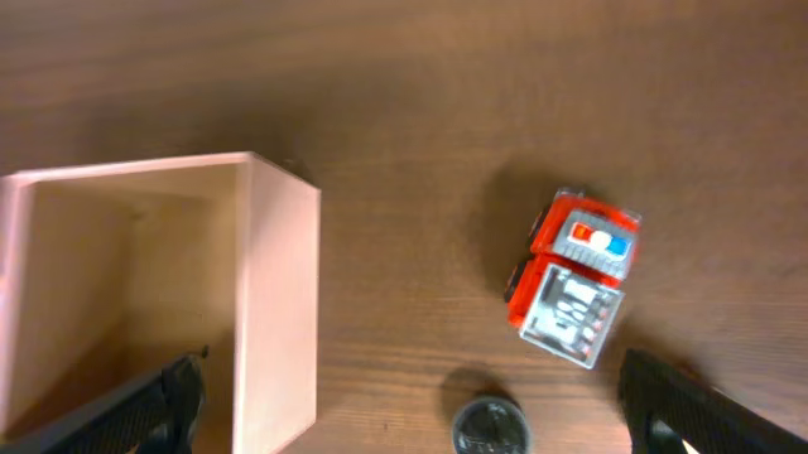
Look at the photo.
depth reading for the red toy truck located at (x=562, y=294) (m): 0.212
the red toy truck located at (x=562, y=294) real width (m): 0.052
